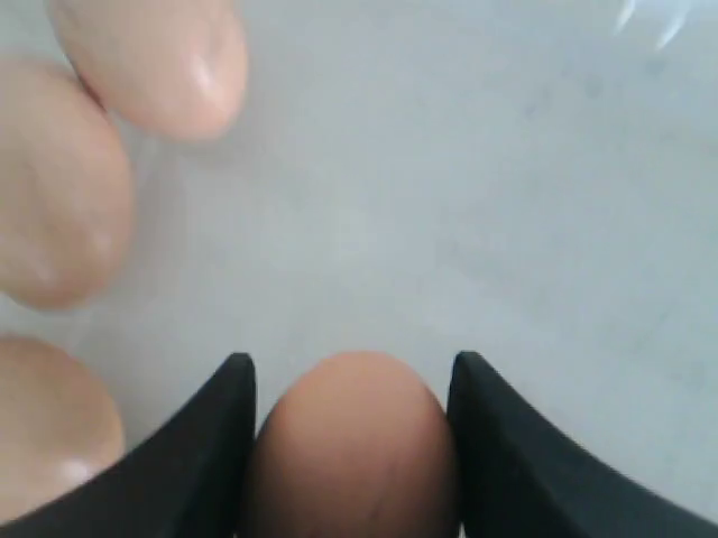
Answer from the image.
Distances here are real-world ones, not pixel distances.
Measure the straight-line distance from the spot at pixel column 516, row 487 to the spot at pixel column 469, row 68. Best guess: 0.124 m.
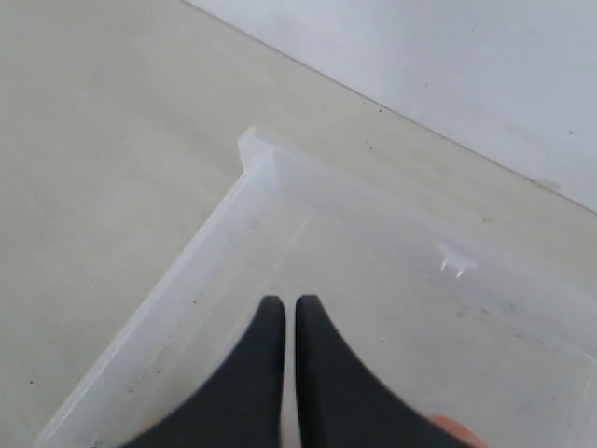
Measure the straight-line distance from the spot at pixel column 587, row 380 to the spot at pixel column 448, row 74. Best guess: 0.241 m.
